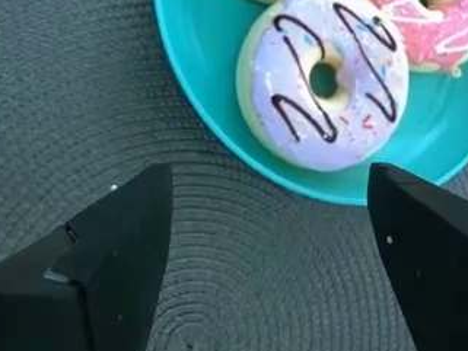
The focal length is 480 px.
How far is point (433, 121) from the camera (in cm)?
26.4
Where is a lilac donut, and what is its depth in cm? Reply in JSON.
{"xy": [324, 25], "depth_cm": 21.0}
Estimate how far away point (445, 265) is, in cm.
7.6
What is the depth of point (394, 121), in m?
0.218
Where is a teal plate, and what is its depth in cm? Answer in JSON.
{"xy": [207, 15], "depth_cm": 23.5}
